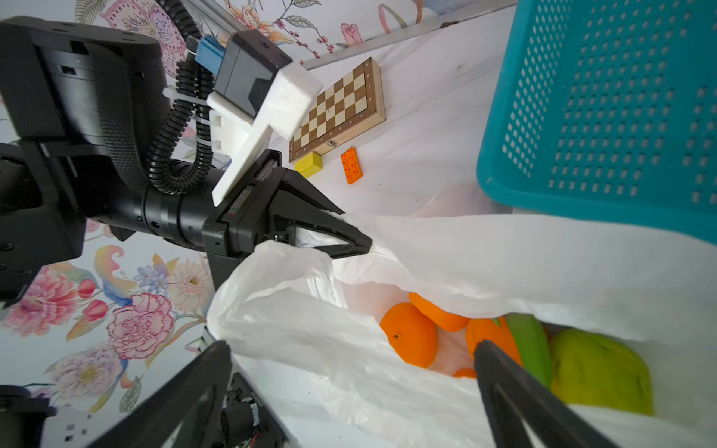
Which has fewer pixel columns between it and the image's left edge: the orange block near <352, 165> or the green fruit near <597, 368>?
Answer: the orange block
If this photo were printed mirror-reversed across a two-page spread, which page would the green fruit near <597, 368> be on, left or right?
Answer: left
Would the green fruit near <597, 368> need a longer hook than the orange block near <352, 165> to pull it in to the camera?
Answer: no
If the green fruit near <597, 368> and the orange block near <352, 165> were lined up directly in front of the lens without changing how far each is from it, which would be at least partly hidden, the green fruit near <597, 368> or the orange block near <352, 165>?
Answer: the orange block
